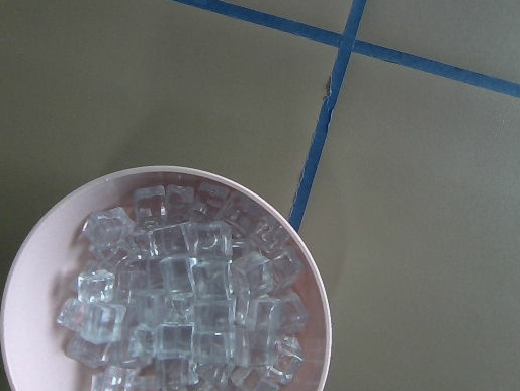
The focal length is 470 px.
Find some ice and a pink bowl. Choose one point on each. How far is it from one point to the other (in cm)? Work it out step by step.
Ice: pixel (94, 286), depth ≈ 31.8 cm
Pink bowl: pixel (47, 263), depth ≈ 31.0 cm
Offset in the image plane ≈ 3.3 cm
Depth offset = 31.8 - 31.0 = 0.8 cm
Distance = √(offset in the image plane² + depth offset²) = √(3.3² + 0.8²) = 3.4 cm
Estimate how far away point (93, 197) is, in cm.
29.7
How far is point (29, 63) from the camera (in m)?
0.379
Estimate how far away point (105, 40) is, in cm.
37.6
